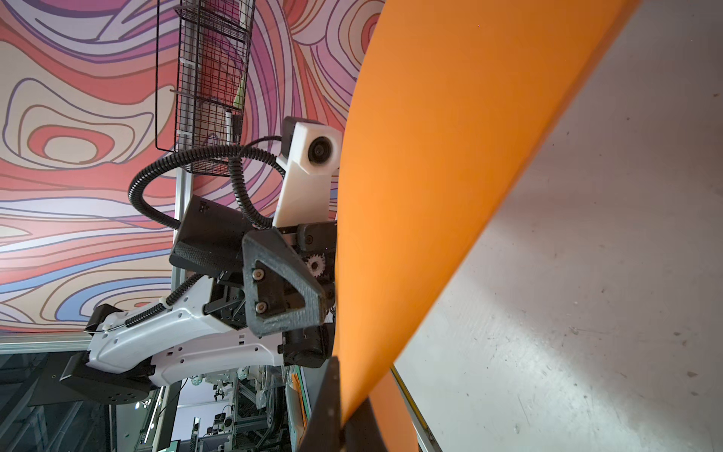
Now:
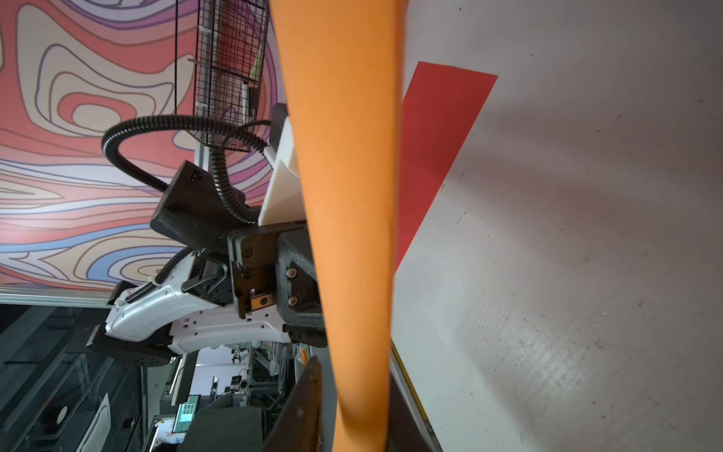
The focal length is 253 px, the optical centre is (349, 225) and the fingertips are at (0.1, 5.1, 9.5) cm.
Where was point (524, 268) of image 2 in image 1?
[504, 269]
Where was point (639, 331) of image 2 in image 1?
[605, 314]
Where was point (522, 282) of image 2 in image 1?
[503, 282]
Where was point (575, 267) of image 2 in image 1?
[547, 264]
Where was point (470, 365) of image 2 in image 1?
[464, 366]
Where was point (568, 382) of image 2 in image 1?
[552, 369]
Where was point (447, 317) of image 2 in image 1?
[438, 323]
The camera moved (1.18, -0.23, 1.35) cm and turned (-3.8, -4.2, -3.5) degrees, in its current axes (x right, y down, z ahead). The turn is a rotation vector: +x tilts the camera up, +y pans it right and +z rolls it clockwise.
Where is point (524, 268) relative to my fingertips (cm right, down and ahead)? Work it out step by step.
In image 1: (504, 269)
Lens distortion: small
Without the rotation = (504, 269) rotated by (3.8, 4.2, 3.5) degrees = (526, 264)
Shift in y = 264 - 268 = -4 px, too small to triangulate
Depth ~ 23.2 cm
Right of the camera ~ 16.1 cm
Down from the camera ~ 3.7 cm
Offset = (right, down, depth) - fingertips = (16.1, 3.7, 23.2) - (0.1, 5.1, 9.5) = (16.0, -1.4, 13.7) cm
Between the fingers? no
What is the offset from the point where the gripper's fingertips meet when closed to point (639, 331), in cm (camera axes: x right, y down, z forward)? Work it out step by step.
In image 1: (605, 314)
Lens distortion: small
Without the rotation = (605, 314) rotated by (3.8, 4.2, 3.5) degrees = (633, 319)
Shift in y = 319 - 331 = -12 px
Pixels from centre = 319 - 225 = 94 px
Depth = (focal length * move down - pixels from centre * move ahead) / shift = (253 * (-0.23) - 94 * 1.35) / (-12) = (-58.19 - 126.9) / (-12) = -185.09 / (-12) = 15.4 cm
Right of the camera ~ 17.8 cm
Down from the camera ~ 6.0 cm
Offset = (right, down, depth) - fingertips = (17.8, 6.0, 15.4) - (0.1, 5.1, 9.5) = (17.7, 0.9, 5.9) cm
Between the fingers? no
